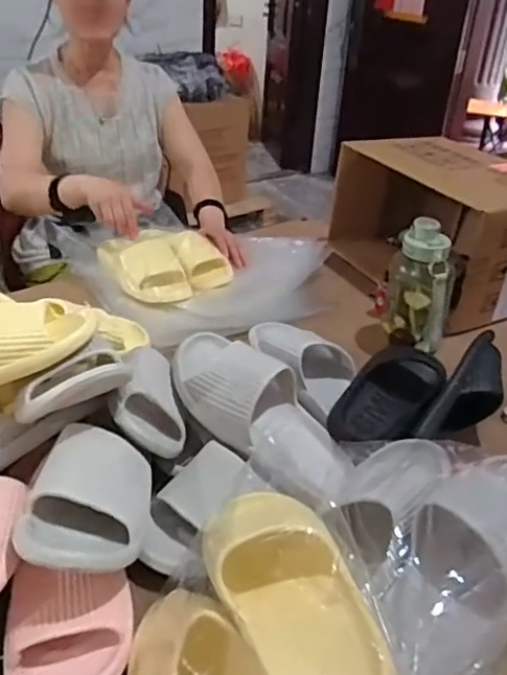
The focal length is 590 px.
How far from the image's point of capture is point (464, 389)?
0.74 m

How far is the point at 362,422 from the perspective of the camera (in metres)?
0.73

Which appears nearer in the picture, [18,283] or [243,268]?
[243,268]

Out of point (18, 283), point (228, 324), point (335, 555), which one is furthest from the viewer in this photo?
point (18, 283)

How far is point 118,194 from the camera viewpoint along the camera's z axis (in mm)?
1057

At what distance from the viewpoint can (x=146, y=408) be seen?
2.262 feet

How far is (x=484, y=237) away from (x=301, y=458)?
0.46 meters

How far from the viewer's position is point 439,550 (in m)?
0.47

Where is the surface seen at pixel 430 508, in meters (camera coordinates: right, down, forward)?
(0.147, 0.140, 0.485)

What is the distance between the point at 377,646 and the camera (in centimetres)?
40.9

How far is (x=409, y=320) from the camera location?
92.4cm

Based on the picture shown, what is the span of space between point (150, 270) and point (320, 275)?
331 mm

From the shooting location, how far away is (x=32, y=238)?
1328 millimetres

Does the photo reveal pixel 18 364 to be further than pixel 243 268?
No

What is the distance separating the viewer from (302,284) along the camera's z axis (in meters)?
1.12

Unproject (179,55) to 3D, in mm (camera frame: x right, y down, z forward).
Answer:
(-290, -1118, 2278)

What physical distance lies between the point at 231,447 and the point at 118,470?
13.1 cm

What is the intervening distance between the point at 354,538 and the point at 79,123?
40.79 inches

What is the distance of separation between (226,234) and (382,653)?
853 millimetres

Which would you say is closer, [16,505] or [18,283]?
[16,505]

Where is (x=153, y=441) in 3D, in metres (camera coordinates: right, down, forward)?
(-0.108, 0.112, 0.668)

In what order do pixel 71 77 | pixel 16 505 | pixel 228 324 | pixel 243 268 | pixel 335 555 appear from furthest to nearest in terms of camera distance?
pixel 71 77, pixel 243 268, pixel 228 324, pixel 16 505, pixel 335 555

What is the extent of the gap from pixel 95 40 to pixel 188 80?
1088mm
